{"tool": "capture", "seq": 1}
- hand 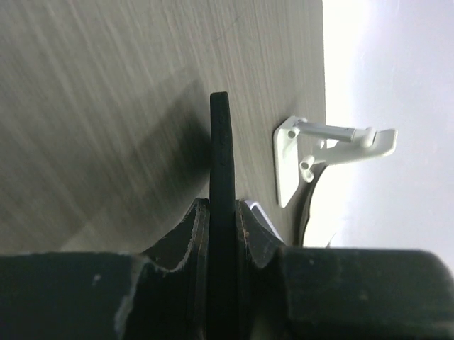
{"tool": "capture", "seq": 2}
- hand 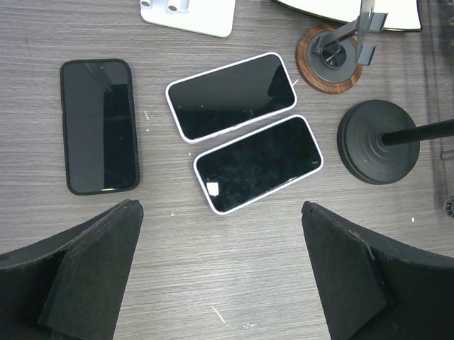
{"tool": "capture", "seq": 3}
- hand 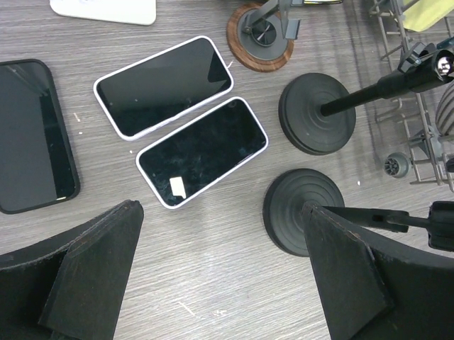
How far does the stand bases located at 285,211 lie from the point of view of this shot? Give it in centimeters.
33.7 centimetres.

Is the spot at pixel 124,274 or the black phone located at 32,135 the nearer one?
The spot at pixel 124,274.

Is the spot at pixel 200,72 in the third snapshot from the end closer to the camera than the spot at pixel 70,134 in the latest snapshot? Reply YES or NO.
YES.

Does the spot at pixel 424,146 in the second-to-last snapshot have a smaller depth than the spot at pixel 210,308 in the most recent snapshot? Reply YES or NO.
NO.

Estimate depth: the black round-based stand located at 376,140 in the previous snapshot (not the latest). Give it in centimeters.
34.6 centimetres.

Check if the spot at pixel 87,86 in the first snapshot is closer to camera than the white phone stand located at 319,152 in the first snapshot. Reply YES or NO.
YES.

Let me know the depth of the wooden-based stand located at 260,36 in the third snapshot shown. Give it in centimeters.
35.2 centimetres.

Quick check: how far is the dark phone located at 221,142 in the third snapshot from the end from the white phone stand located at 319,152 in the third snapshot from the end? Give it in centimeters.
21.4 centimetres.

